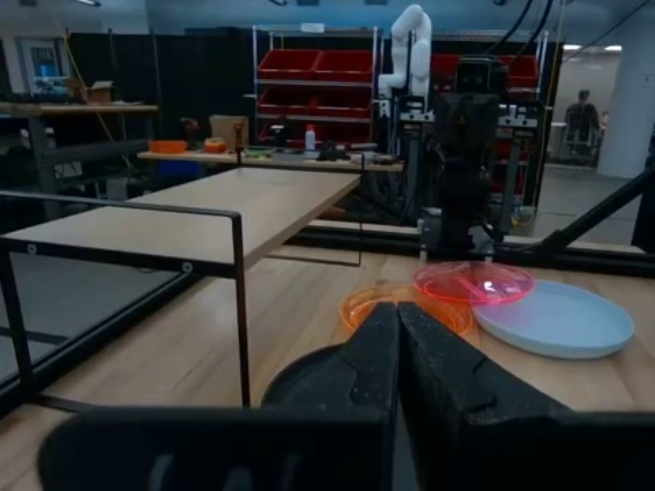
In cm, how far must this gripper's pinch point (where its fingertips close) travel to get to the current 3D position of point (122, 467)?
8.0

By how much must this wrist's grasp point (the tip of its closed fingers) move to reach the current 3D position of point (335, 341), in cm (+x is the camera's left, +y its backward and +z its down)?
(1.0, -38.1, 8.6)

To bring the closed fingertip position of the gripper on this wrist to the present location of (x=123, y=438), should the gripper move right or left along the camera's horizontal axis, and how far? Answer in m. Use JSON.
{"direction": "left", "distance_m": 0.035}

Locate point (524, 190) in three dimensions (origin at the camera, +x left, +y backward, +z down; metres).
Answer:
(-1.350, -2.929, -0.378)

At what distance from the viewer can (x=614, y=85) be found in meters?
3.419

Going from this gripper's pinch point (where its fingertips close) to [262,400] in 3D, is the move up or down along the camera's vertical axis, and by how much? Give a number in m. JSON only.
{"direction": "down", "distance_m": 0.107}

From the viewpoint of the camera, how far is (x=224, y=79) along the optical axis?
356.6 centimetres

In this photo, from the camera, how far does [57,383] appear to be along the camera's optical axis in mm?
419

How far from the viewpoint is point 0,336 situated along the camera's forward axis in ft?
7.273

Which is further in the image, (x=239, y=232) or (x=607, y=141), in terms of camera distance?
(x=607, y=141)

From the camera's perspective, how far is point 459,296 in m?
0.544

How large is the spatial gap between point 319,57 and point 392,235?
8.474ft

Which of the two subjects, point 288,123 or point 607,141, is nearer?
point 288,123

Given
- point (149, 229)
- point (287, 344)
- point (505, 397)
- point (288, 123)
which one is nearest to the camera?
point (505, 397)

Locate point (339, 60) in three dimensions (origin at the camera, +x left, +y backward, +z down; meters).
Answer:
(-0.084, -3.056, -1.273)

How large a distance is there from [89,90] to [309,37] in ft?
5.994

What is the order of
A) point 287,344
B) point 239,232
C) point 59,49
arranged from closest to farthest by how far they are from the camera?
point 239,232 < point 287,344 < point 59,49

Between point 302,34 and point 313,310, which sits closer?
point 313,310

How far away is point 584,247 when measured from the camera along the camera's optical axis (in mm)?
743

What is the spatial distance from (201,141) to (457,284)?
331.8 centimetres

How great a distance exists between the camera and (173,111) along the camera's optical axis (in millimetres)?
3738

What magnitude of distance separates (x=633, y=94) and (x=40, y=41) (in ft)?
16.551

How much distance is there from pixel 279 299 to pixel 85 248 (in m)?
0.297

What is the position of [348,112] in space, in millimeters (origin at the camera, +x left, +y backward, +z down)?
(-150, -3037, -910)

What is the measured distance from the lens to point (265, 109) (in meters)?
3.149

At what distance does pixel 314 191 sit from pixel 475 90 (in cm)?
25.7

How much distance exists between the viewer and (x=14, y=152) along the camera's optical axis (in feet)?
11.881
